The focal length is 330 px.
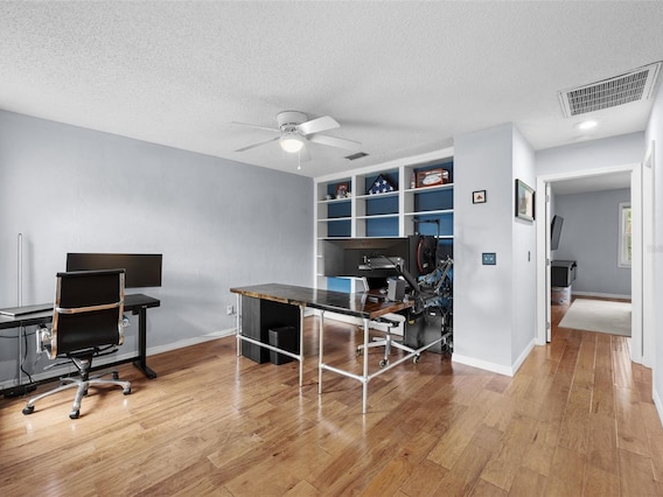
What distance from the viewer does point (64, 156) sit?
310cm

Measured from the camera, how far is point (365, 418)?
2462mm

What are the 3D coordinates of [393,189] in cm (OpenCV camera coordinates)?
(91, -88, 494)

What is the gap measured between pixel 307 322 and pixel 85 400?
3.22m

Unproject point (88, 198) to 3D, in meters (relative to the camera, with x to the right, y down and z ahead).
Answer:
(-2.51, -0.51, 3.26)

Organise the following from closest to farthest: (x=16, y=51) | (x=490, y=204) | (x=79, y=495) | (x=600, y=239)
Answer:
(x=79, y=495) → (x=16, y=51) → (x=490, y=204) → (x=600, y=239)

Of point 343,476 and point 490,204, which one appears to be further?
point 490,204

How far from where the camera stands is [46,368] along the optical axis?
2.98 meters

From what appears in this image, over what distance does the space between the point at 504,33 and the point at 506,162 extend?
1.66 m

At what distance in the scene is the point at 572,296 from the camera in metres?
8.12

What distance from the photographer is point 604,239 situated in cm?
801

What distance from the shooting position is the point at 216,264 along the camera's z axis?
438 centimetres

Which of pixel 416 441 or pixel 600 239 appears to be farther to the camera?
pixel 600 239

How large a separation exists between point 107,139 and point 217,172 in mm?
1307

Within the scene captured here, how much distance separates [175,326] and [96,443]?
6.35ft

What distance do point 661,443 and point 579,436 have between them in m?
0.46

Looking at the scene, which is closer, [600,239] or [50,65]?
[50,65]

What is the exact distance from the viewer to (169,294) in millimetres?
3911

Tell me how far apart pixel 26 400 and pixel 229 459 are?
200 cm

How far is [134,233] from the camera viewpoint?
3.61 meters

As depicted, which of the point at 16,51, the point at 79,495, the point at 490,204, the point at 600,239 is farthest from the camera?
the point at 600,239

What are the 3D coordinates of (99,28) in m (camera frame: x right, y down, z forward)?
(-1.29, -1.22, 1.76)

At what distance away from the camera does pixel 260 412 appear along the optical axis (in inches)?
99.1
